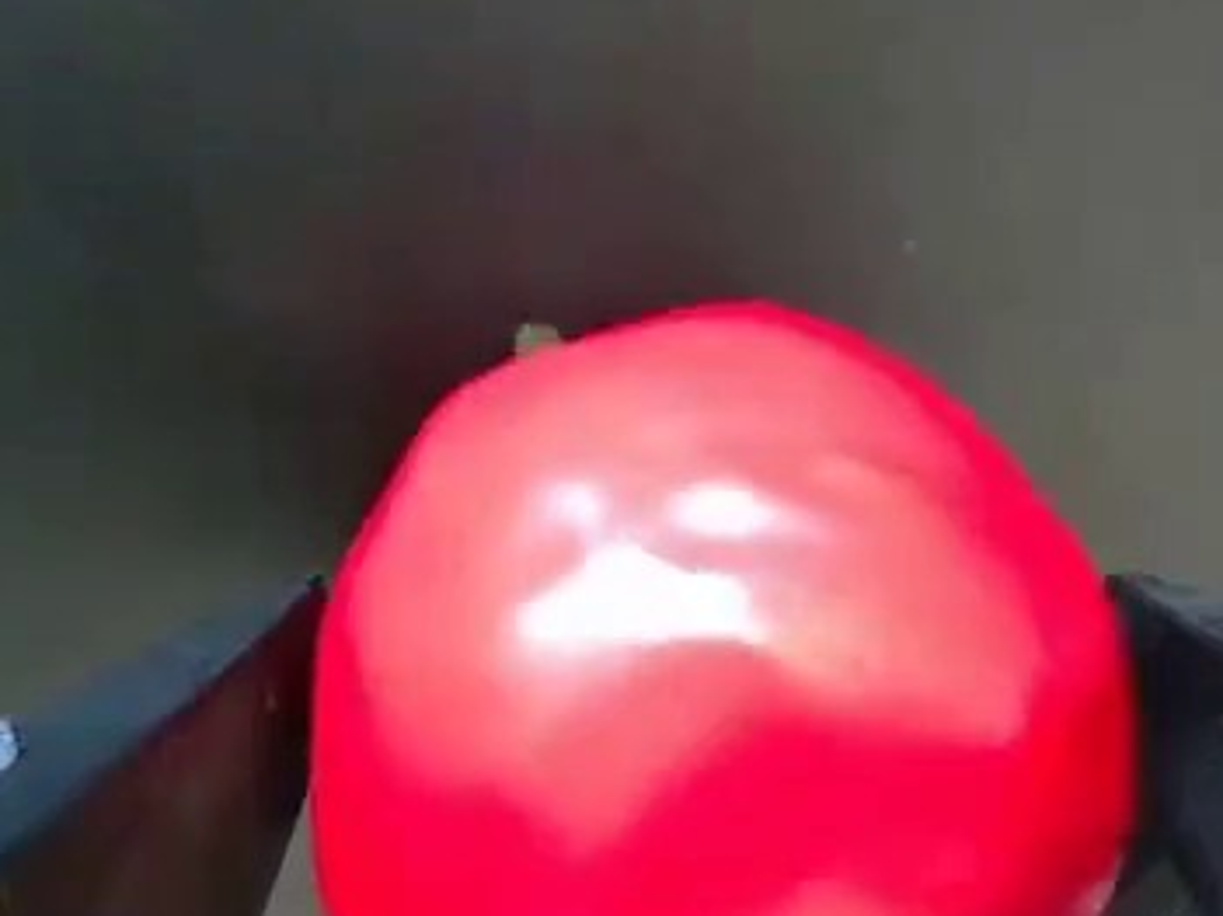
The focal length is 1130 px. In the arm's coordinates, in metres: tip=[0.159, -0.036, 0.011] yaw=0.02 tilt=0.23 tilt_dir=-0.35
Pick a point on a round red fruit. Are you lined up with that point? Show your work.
Round red fruit: pixel (712, 691)
Spot straight below the gripper: (745, 645)
Offset right in the picture ≈ -0.011 m
Offset up in the picture ≈ 0.013 m (measured in the arm's xy plane; from this camera angle, the point appears below the landing spot)
Picture right, in the arm's axes = (cos(yaw), sin(yaw)) = (cos(0.02), sin(0.02)) = (1.000, 0.020)
Picture up, in the arm's axes = (-sin(yaw), cos(yaw)) = (-0.020, 1.000)
Move = offset right · picture right + offset up · picture up = -0.011 · (1.000, 0.020) + 0.013 · (-0.020, 1.000) = (-0.011, 0.013) m
Target = tip + move = (0.159, -0.036) + (-0.011, 0.013) = (0.148, -0.023) m
Distance to move = √((-0.011)² + 0.013²) = 0.017 m
Lined up (within 0.02 m)? 0.017 < 0.02, so yes
